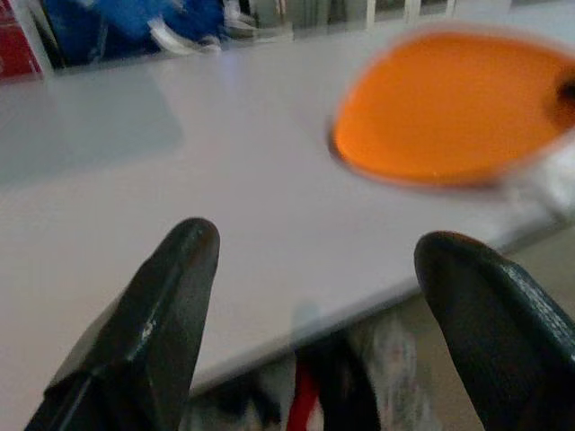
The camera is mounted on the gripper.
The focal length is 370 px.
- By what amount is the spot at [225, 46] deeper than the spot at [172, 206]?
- 53.5 cm
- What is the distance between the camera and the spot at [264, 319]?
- 21.0 cm
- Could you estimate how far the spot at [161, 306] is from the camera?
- 6.4 cm
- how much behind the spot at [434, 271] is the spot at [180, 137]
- 30.7 cm
